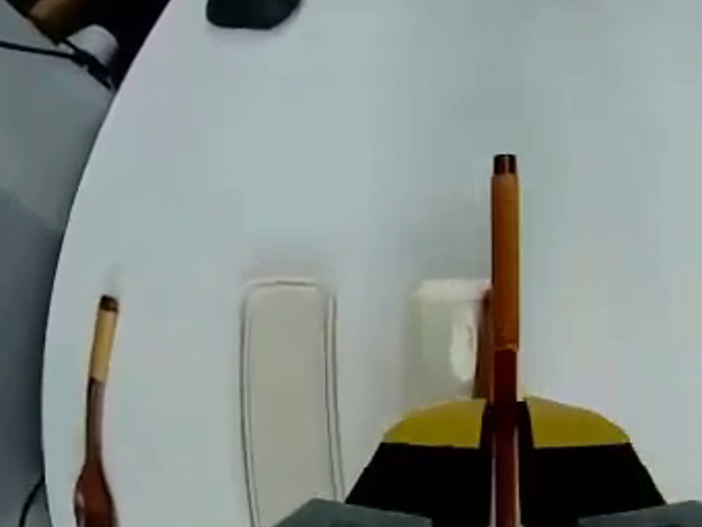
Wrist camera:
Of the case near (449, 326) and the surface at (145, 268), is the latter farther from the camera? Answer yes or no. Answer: yes
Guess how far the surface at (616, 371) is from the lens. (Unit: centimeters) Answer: Looks like 19.1 centimeters.
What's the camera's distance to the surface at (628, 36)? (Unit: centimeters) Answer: Somewhere near 25.1 centimeters.
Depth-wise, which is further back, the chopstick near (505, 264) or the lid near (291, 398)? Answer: Probably the lid.
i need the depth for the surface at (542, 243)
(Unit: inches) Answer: It's roughly 8.7 inches from the lens.
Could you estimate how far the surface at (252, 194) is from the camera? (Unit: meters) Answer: About 0.275 meters from the camera.
